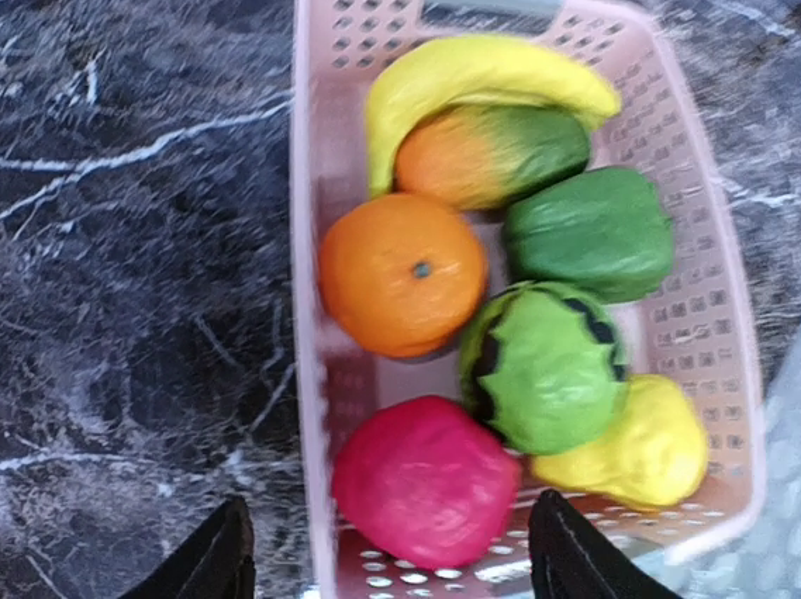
Is the part of the pink slotted plastic basket at pixel (690, 332) lost if only the left half of the frame is kept?

yes

After the wrist spins the camera 180 degrees about its viewing axis, where does the pink slotted plastic basket at pixel (690, 332) appear, left or right?

left

